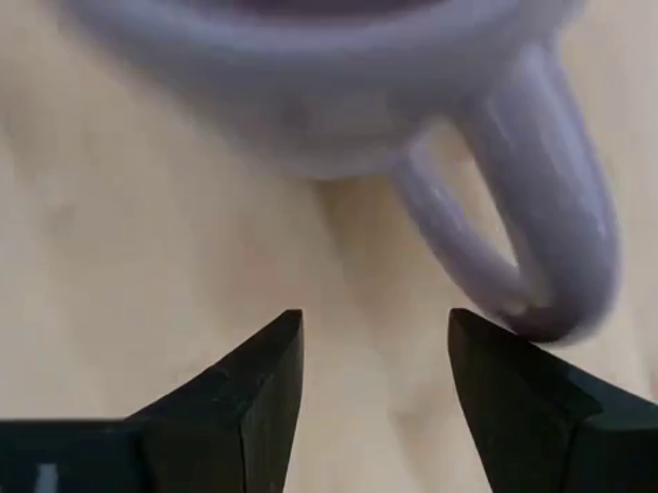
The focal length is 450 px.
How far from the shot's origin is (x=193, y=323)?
154 millimetres

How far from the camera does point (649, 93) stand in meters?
0.146

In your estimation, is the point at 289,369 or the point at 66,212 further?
the point at 66,212

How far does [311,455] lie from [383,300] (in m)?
0.061

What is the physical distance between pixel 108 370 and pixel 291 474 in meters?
0.074

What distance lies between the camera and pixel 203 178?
5.88 inches

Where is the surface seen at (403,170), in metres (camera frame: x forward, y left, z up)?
(0.147, -0.025, 0.025)

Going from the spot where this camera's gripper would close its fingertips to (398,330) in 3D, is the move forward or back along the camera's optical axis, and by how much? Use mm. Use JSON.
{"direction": "forward", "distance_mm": 45}

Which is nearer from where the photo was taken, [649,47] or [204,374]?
[204,374]

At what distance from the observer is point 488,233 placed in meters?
0.150

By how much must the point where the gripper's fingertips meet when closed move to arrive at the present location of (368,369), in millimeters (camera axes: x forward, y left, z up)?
(46, -1, -24)

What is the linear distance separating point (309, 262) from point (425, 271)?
0.040m

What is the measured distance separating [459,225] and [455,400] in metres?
0.062

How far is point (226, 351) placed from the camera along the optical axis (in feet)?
0.508

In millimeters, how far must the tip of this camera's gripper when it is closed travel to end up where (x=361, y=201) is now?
53

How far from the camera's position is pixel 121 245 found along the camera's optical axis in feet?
0.497

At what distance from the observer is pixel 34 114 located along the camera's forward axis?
0.148 meters

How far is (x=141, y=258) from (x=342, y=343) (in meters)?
0.074

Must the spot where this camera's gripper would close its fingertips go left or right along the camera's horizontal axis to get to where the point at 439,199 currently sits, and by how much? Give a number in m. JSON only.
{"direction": "right", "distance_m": 0.023}

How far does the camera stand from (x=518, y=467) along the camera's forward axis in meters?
0.073

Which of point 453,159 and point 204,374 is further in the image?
point 453,159

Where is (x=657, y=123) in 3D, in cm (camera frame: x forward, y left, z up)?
(14.7, -11.1, 4.1)

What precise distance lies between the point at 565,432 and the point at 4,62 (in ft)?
0.602

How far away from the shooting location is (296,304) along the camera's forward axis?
0.502 ft

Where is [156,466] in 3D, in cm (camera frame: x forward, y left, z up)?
(3.8, 1.5, -1.9)
